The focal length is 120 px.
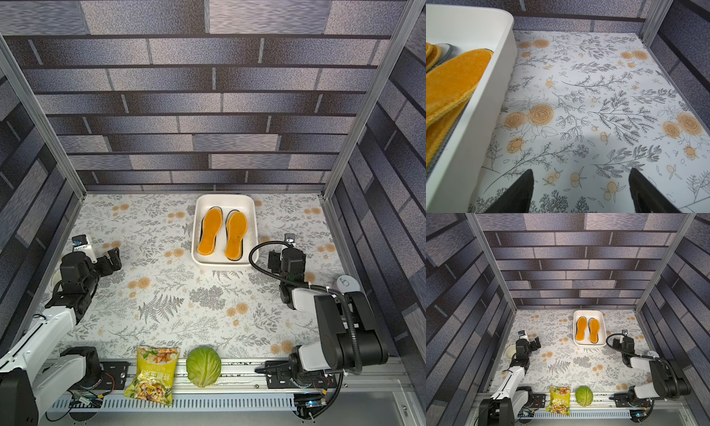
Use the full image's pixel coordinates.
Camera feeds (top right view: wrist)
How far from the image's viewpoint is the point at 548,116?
201mm

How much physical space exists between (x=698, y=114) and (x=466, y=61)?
1.616ft

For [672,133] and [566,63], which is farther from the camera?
[566,63]

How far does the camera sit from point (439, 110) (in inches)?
6.32

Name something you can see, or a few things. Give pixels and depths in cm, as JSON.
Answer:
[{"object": "box wall", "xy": [485, 103], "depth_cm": 14.5}]

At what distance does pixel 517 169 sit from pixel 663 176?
193 mm

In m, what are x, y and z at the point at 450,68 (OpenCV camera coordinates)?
(-0.184, -0.056, 0.209)

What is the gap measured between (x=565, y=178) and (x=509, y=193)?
9.0cm

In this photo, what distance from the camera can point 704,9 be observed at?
0.791ft

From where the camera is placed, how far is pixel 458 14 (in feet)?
0.842

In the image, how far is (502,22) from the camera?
0.843ft

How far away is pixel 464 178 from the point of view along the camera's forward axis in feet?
0.389

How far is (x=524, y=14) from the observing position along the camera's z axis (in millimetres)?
376

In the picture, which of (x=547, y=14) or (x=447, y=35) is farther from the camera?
(x=547, y=14)

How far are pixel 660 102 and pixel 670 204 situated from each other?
21.2 centimetres

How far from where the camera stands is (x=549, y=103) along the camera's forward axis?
21.6 cm

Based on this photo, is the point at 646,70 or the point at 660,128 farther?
the point at 646,70

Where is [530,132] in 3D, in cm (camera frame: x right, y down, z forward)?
(-5.6, 3.6, 18.7)
